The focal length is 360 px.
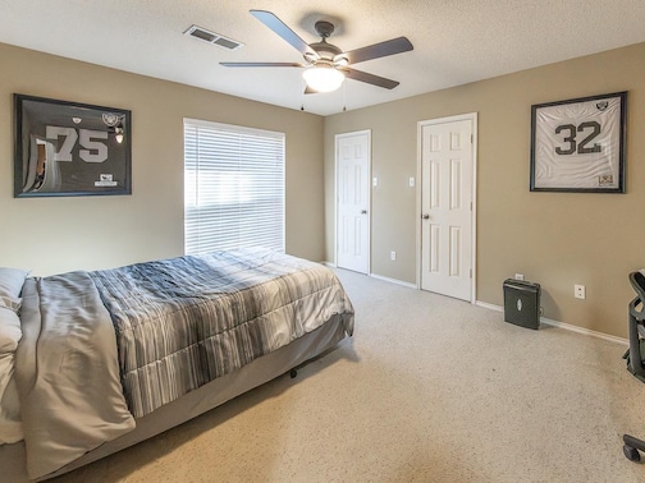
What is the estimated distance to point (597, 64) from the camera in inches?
117

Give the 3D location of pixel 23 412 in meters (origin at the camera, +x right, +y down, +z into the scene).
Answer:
(-1.18, 0.68, 1.48)

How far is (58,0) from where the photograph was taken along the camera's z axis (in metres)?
2.43

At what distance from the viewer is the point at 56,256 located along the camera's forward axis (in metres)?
3.50

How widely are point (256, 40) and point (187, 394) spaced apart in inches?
104

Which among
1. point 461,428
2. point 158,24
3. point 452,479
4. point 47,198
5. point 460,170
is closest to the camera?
point 452,479

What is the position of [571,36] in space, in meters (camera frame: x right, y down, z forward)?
(1.94, -1.60, 2.67)

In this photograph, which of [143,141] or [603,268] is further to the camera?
[143,141]

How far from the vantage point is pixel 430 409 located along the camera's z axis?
84.1 inches

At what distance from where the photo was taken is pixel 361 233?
17.5ft

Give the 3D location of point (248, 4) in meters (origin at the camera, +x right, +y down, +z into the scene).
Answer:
(-0.48, -1.56, 2.38)

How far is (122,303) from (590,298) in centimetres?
373

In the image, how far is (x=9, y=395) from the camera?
147cm

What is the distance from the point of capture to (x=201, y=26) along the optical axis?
2.70 m

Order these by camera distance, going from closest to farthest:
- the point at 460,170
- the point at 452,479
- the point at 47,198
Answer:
the point at 452,479, the point at 47,198, the point at 460,170

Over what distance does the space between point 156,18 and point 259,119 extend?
231 centimetres

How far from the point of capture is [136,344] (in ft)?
5.80

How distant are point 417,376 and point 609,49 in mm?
3132

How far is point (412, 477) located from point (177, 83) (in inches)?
169

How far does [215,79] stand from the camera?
13.0ft

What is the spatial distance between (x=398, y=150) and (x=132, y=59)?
3094mm

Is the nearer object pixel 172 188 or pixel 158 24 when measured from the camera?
pixel 158 24

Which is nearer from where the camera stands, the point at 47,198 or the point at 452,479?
the point at 452,479
